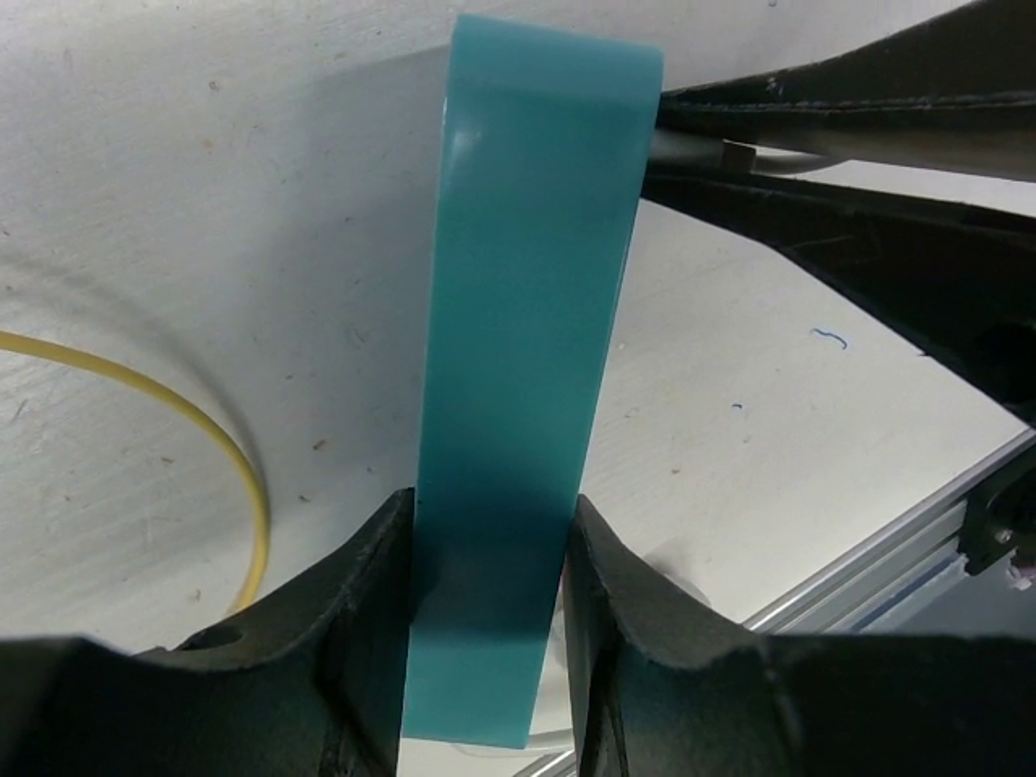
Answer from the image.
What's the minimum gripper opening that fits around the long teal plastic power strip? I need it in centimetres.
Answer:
3.0
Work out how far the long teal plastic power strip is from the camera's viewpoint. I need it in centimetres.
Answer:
9.1
